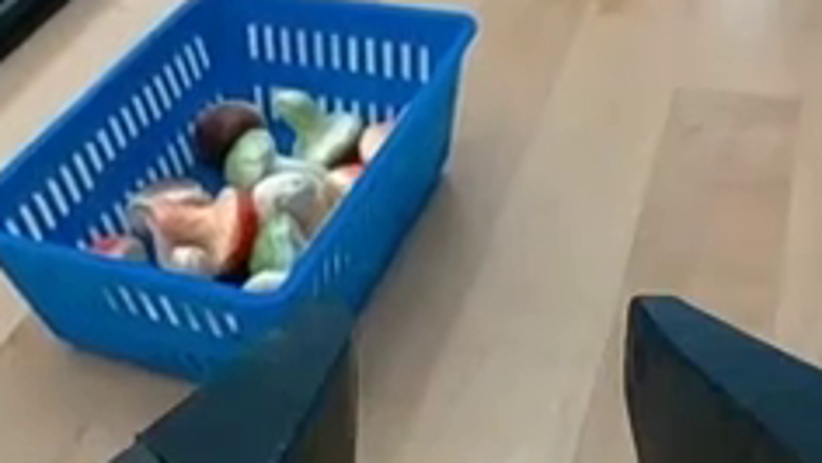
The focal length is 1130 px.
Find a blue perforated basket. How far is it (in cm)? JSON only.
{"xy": [252, 40], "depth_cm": 43.1}
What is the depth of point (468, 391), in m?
0.331
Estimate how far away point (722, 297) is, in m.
0.350
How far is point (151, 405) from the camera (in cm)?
34.0
